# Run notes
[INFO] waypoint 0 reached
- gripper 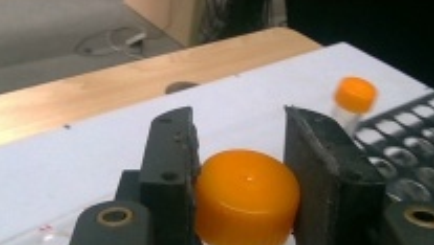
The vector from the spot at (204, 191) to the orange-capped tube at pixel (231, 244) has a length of one centimetre.
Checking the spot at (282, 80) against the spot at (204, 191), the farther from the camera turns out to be the spot at (282, 80).
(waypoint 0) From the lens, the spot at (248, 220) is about nine centimetres away.
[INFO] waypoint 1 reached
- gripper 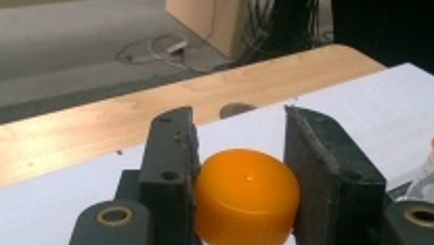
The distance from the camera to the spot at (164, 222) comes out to eight centimetres.
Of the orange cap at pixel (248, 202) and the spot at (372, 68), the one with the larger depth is the spot at (372, 68).
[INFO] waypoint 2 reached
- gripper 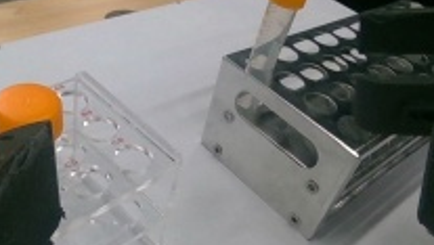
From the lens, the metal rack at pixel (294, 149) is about twenty-seven centimetres away.
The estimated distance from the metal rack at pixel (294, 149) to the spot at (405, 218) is ten centimetres.
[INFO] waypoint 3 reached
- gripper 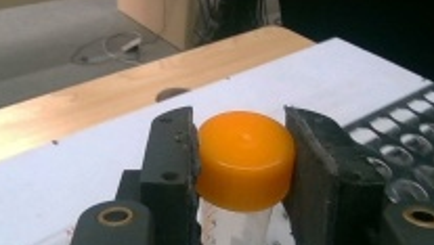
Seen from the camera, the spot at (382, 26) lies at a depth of one hundred twenty-four centimetres.
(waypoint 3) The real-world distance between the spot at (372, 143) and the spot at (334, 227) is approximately twenty-three centimetres.
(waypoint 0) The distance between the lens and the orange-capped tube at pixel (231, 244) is nine centimetres.
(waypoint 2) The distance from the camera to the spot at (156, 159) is twenty centimetres.
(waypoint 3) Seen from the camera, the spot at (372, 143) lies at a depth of twenty-nine centimetres.
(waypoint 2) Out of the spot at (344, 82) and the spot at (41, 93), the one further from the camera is the spot at (344, 82).
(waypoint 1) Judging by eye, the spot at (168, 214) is eight centimetres from the camera.
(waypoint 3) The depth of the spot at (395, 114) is thirty-three centimetres.
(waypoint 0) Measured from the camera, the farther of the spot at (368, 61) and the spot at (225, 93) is the spot at (368, 61).
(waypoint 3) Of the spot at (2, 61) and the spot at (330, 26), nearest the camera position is the spot at (330, 26).
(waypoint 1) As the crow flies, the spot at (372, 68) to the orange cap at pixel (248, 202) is fifty-six centimetres.
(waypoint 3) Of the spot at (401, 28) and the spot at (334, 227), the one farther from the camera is the spot at (401, 28).
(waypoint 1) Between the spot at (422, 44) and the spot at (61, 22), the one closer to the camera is the spot at (422, 44).
